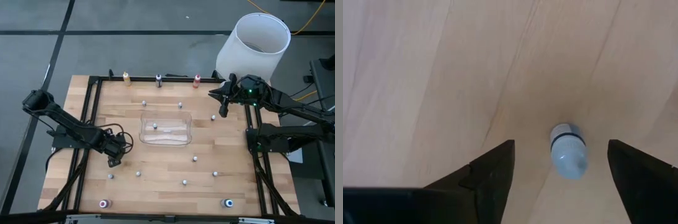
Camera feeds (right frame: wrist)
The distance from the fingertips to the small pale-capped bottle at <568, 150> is 11 mm.
